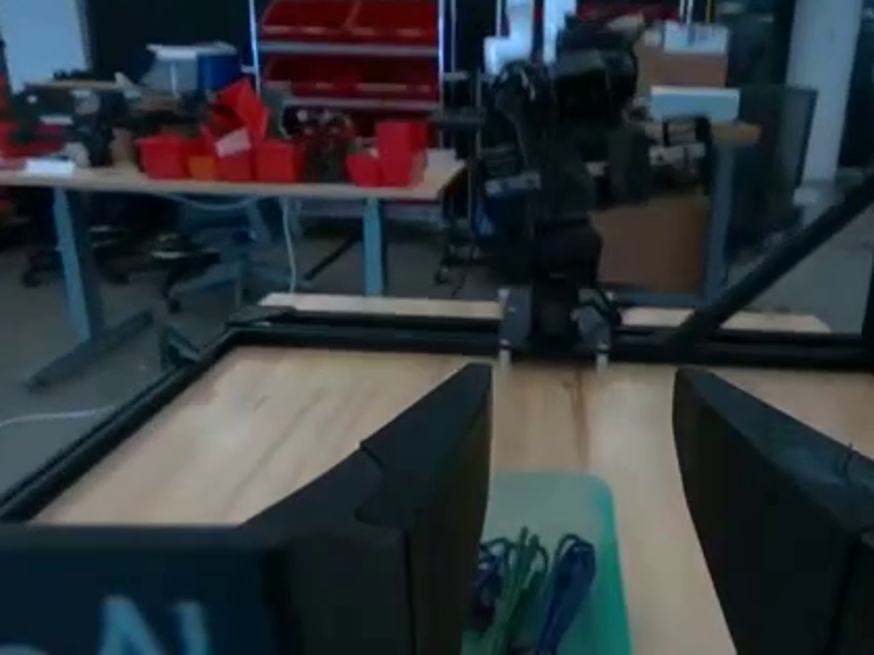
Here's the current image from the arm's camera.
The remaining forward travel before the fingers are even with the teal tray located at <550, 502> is 26.0 centimetres.
